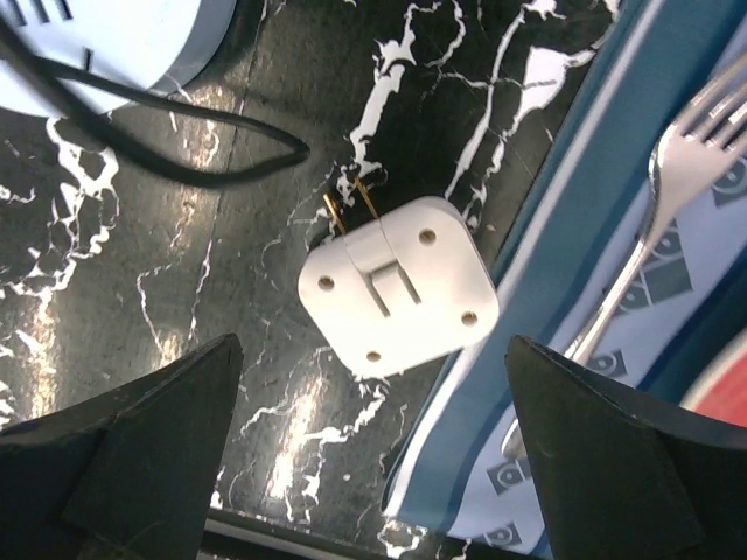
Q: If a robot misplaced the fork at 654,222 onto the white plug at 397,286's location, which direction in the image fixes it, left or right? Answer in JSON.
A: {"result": "right"}
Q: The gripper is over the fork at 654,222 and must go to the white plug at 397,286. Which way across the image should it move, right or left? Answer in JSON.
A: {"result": "left"}
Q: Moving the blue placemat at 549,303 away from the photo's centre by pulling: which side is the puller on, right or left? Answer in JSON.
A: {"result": "right"}
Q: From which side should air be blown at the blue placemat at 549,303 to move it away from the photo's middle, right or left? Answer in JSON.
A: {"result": "left"}
